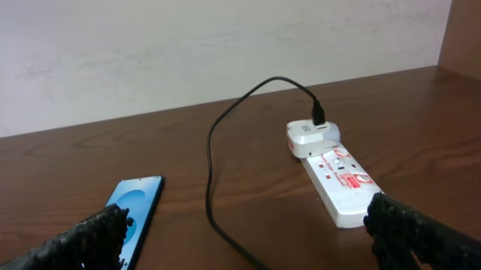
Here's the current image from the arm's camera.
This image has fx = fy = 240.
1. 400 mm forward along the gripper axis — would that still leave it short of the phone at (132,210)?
No.
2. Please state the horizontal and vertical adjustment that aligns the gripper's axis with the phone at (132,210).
Left 139 mm / down 151 mm.
